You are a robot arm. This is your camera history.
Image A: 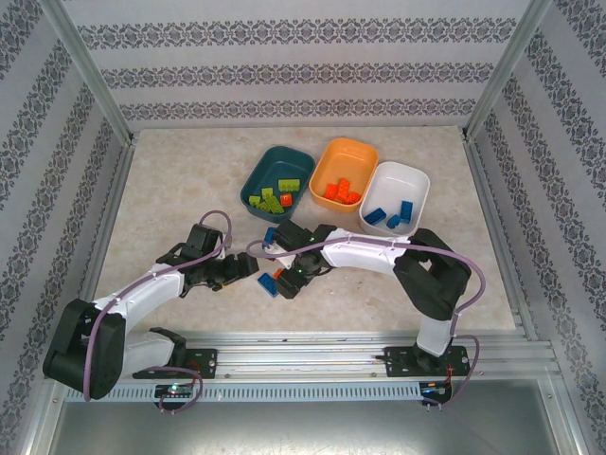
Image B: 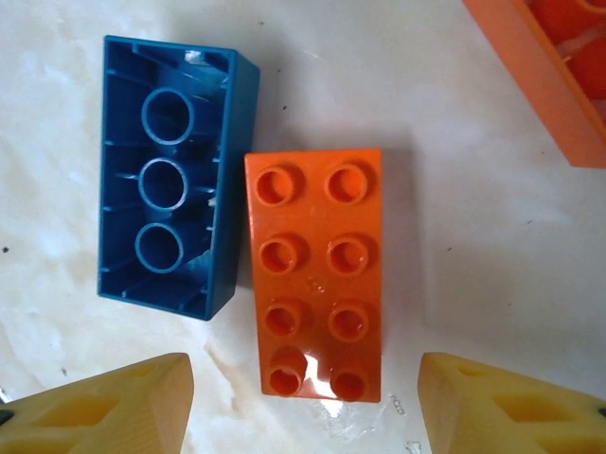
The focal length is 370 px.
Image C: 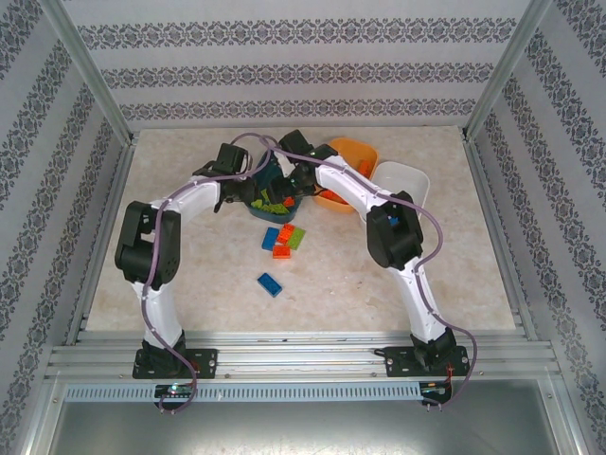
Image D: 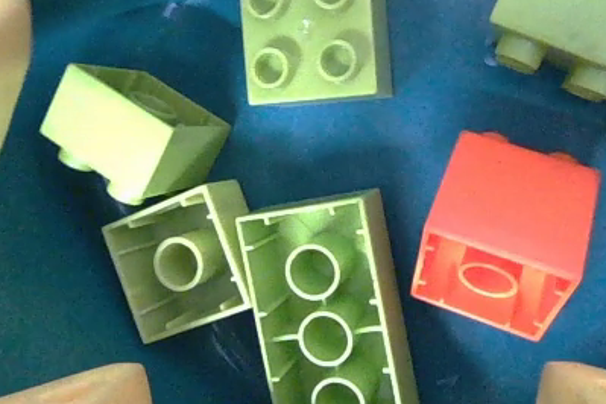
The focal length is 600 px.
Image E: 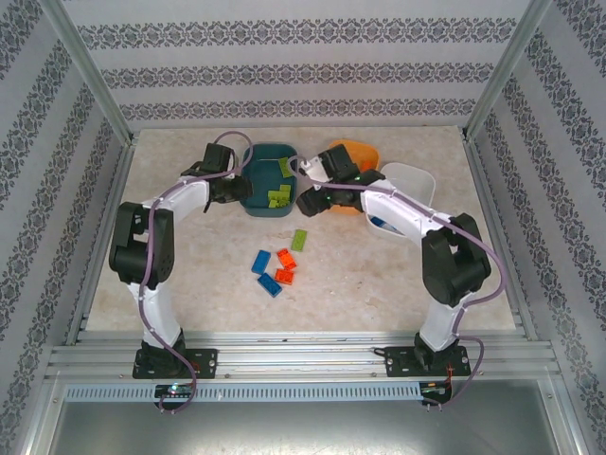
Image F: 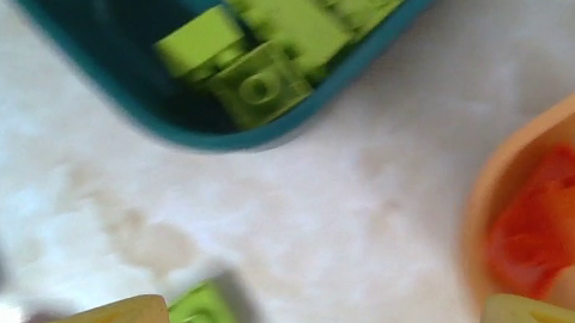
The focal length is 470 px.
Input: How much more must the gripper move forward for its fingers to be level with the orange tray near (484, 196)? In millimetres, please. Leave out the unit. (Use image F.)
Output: 62
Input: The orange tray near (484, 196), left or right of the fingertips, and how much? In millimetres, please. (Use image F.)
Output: right by 53
